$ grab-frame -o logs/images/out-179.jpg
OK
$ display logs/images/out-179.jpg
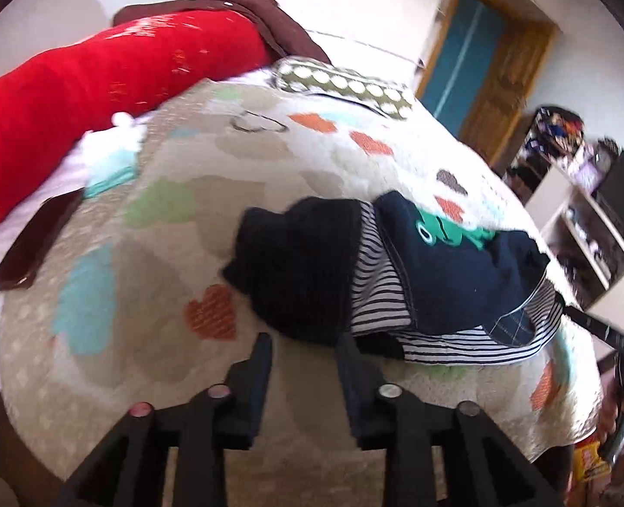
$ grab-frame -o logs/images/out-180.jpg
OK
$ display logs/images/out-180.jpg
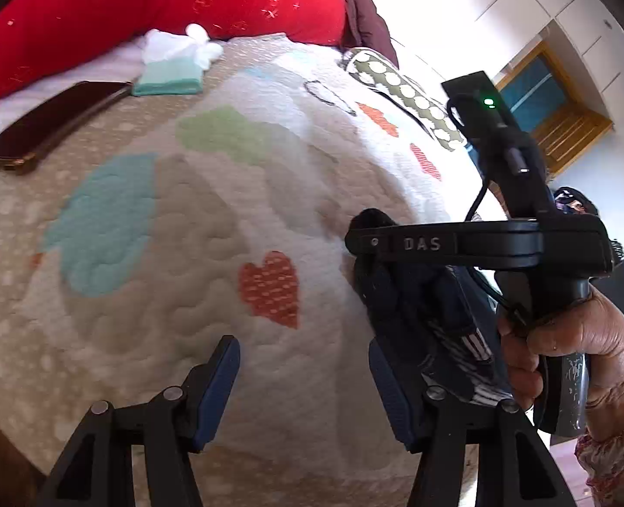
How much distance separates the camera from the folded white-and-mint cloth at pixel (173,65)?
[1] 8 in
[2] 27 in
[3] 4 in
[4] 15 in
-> 1
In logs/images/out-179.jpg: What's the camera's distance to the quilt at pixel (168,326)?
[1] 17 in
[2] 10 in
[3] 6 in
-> 3
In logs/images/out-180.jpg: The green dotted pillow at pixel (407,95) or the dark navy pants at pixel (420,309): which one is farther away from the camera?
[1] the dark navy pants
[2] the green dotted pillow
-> 2
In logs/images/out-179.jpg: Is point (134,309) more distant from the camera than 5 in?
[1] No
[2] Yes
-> 2
